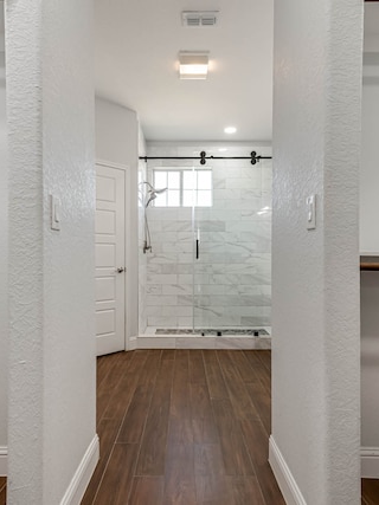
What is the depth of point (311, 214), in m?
1.234
